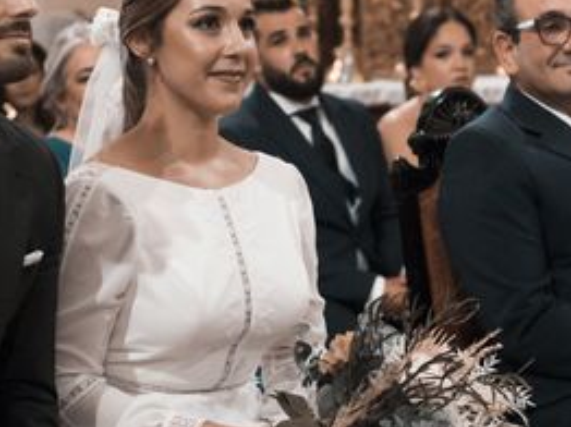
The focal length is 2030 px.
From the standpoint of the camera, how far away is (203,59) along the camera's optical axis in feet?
12.6

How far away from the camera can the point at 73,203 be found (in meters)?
3.75

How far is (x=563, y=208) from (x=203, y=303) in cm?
107

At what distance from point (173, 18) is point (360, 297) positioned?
235cm

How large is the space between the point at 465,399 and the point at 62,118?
10.7ft

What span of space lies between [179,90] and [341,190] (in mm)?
2640

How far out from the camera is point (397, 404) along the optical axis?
11.6 ft

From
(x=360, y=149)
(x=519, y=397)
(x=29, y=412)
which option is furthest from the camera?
(x=360, y=149)

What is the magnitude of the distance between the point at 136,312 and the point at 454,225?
0.96 metres

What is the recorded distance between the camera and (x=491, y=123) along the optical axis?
4.50 meters

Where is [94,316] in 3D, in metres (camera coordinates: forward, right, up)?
(3.69, -0.34, -0.19)

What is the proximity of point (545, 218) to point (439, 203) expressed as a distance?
237 mm

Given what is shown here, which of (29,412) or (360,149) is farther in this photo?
(360,149)

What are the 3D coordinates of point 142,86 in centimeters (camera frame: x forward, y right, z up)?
(401, -28, 25)

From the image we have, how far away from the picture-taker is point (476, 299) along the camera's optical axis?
436 centimetres

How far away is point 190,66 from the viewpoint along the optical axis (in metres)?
3.84

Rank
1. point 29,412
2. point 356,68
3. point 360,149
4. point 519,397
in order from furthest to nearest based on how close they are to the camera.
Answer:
1. point 356,68
2. point 360,149
3. point 519,397
4. point 29,412

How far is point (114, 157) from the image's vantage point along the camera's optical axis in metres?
3.88

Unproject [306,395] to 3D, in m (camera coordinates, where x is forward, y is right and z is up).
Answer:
(3.77, 0.04, -0.34)

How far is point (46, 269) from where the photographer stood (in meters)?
3.42

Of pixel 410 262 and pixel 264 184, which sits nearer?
pixel 264 184

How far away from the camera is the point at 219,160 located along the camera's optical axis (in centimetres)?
394

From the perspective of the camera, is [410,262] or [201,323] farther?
[410,262]
